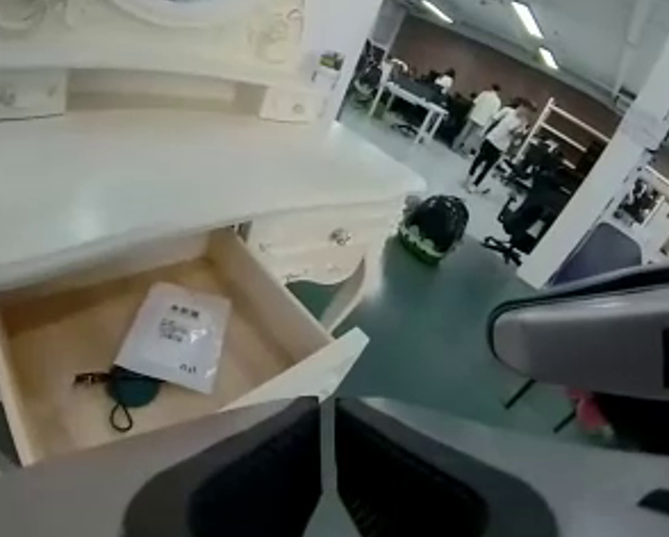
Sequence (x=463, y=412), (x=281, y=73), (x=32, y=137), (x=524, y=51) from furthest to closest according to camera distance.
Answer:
(x=524, y=51), (x=463, y=412), (x=281, y=73), (x=32, y=137)

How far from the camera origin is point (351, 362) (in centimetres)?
37.5

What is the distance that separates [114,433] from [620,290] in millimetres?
389

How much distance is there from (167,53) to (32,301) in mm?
472

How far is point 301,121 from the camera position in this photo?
0.755 meters

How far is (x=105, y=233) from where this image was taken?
0.955 ft

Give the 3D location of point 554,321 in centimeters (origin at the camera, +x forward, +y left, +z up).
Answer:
(10.3, -7.2, -1.9)

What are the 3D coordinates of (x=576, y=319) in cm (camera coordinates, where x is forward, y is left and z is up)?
(9.7, -7.7, -1.8)

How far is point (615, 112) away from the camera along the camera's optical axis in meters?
4.083

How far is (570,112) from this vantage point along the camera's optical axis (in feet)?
14.141

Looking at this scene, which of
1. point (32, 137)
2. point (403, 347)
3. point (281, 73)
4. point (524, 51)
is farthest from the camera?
point (524, 51)

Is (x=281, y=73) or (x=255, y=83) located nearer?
(x=255, y=83)

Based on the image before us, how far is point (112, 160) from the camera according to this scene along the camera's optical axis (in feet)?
1.247

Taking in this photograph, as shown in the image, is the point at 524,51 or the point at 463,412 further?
the point at 524,51

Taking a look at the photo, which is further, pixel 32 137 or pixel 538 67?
pixel 538 67

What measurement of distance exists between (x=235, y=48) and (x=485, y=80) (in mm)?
5099

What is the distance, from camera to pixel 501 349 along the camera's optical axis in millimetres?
121

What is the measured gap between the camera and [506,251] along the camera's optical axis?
9.767 feet

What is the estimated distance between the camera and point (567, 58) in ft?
13.382

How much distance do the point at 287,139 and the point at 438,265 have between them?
66.78 inches

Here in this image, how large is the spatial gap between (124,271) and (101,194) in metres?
0.123

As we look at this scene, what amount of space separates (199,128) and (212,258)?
0.784 feet

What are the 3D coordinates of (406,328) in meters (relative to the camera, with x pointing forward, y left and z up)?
(1.558, -0.328, -0.280)
